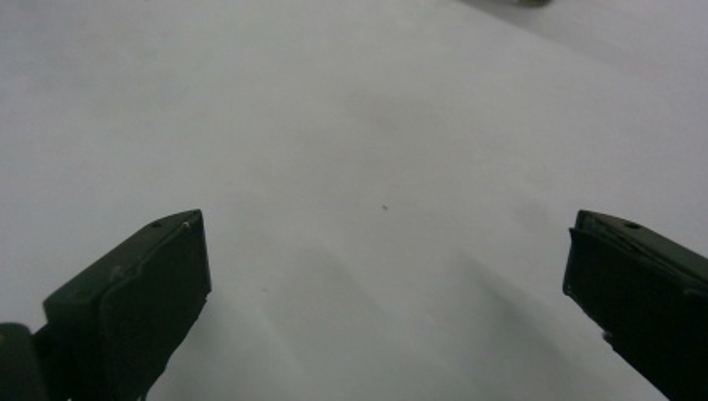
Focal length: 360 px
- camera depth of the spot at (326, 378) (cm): 10.5
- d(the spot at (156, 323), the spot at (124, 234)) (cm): 7.5
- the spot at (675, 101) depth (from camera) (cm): 15.5
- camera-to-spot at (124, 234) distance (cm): 12.6
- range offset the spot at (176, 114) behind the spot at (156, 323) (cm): 8.6
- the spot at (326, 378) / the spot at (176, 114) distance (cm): 12.1
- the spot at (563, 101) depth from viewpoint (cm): 15.5
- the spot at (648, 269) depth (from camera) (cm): 6.5
